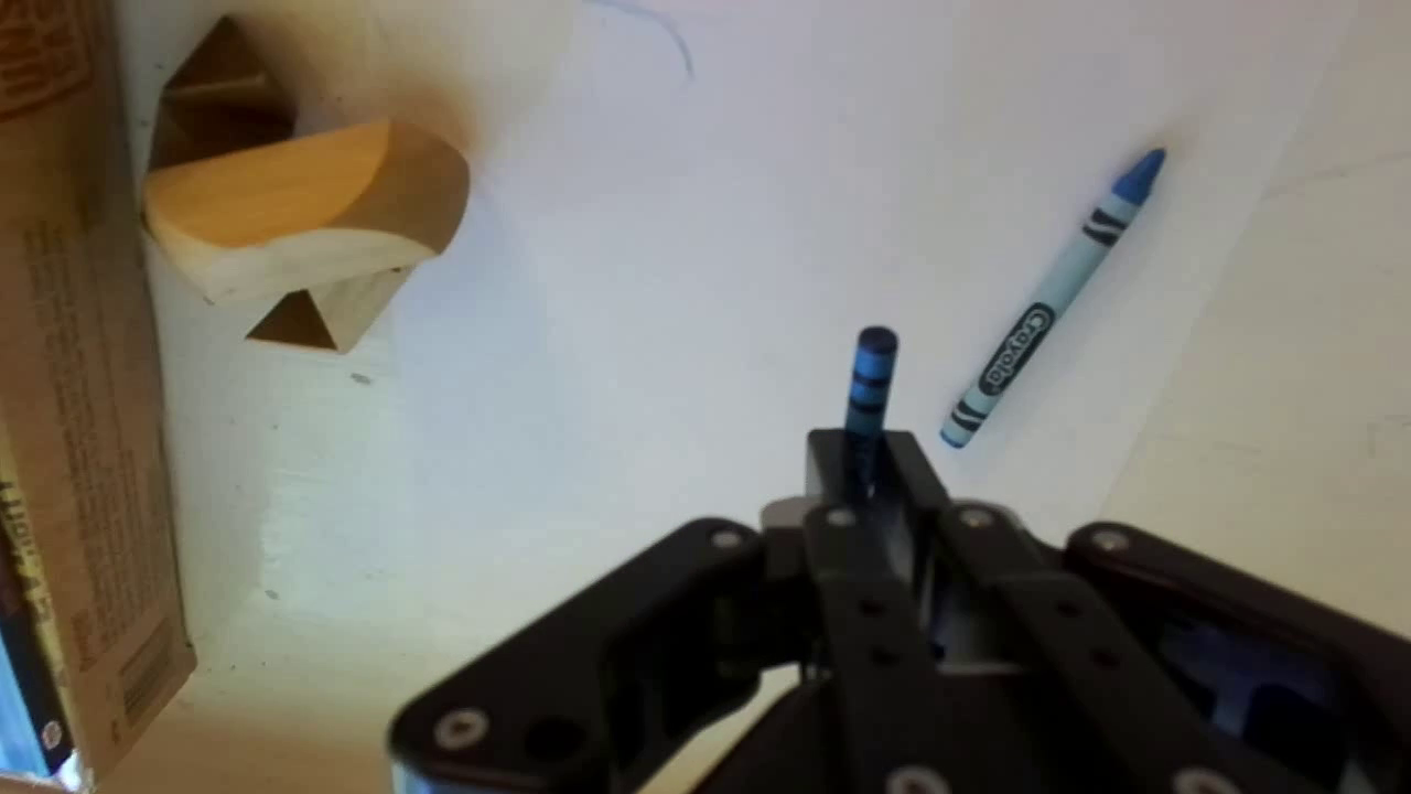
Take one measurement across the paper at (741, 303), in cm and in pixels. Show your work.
Actual size ≈ 21.5 cm
Edge pixels: (397, 303), (1203, 303)
Size in pixels = 1203 − 397 = 806 px
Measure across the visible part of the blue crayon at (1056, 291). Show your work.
Actual size ≈ 9.1 cm
Edge pixels: (946, 441), (1162, 148)
Size in pixels = √((1162 − 946)² + (441 − 148)²) = 364 px
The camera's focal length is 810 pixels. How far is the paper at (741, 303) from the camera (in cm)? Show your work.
Distance = focal length × actual size ÷ size in pixels = 810 × 21.5 ÷ 806 = 21.6 cm
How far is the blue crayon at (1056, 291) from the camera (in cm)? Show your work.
Distance = focal length × actual size ÷ size in pixels = 810 × 9.1 ÷ 364 = 20.2 cm
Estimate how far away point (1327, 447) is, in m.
0.23
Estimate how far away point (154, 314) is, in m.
0.23
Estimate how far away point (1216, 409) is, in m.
0.23
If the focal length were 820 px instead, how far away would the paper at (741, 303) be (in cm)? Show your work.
Distance = focal length × actual size ÷ size in pixels = 820 × 21.5 ÷ 806 = 21.9 cm
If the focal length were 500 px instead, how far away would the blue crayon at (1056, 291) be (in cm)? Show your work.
Distance = focal length × actual size ÷ size in pixels = 500 × 9.1 ÷ 364 = 12.5 cm
